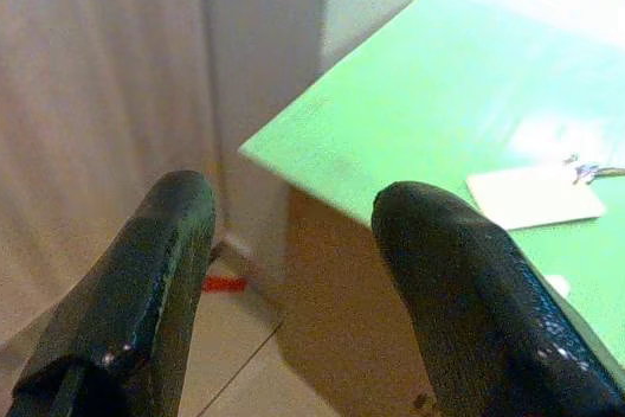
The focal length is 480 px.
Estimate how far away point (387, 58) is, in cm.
48.7
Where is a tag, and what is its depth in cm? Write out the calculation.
Pixel: (533, 194)
Opposite edges: (477, 204), (591, 189)
Size in pixels = √((591 - 477)² + (204 - 189)²) = 115 px
Physical size ≈ 8.8 cm
Distance from the camera = focal length × physical size / size in pixels = 480 × 8.8 / 115 = 36.7 cm
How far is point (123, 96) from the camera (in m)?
0.506
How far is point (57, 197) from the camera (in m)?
0.505
